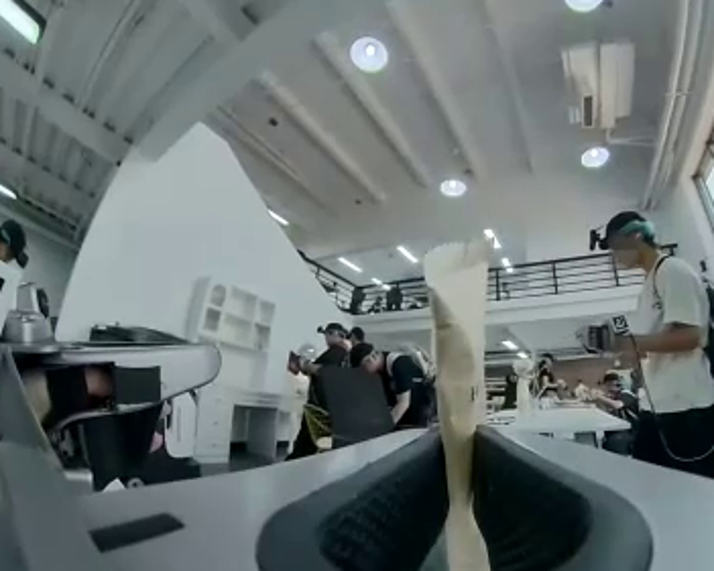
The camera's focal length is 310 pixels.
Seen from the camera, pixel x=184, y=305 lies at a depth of 3.32 meters.
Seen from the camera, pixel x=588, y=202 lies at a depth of 4.73 meters.
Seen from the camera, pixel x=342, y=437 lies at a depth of 1.46 meters.
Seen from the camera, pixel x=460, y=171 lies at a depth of 6.50 meters.
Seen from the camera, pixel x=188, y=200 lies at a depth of 3.42 meters.
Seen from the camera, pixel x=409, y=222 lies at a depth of 7.20 meters.
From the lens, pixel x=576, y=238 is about 4.78 meters away.
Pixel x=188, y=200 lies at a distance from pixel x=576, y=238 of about 6.15 meters.
